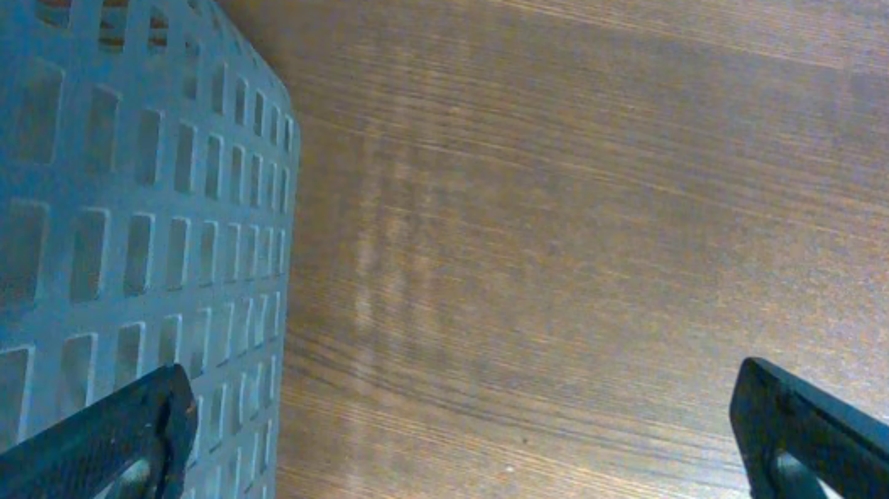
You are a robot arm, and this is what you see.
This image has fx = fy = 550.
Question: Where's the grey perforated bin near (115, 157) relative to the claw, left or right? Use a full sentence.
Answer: To reach the grey perforated bin near (115, 157), the hand has to go left.

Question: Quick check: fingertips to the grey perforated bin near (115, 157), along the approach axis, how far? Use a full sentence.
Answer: Depth-wise, along the approach, the grey perforated bin near (115, 157) lies in front of the fingers by 0.081m.

